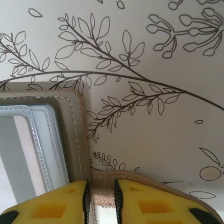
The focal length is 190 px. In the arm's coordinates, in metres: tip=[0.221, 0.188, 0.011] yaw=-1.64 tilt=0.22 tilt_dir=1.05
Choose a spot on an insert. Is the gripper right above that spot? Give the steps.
Insert: pixel (7, 145)
Going straight down, the gripper lands at: (103, 186)
Offset right in the image ~ -0.046 m
Offset up in the image ~ 0.022 m
Image right, in the arm's axes = (cos(yaw), sin(yaw)) = (cos(-1.64), sin(-1.64)) = (-0.069, -0.998)
Image up, in the arm's axes = (-sin(yaw), cos(yaw)) = (0.998, -0.069)
Move = offset right * image right + offset up * image up = -0.046 * (-0.069, -0.998) + 0.022 * (0.998, -0.069) = (0.025, 0.044) m
New position = tip + move = (0.221, 0.188) + (0.025, 0.044) = (0.246, 0.232) m
Length of the move = sqrt(0.025**2 + 0.044**2) = 0.051 m
Lined up (within 0.02 m)? 0.051 >= 0.02, so no
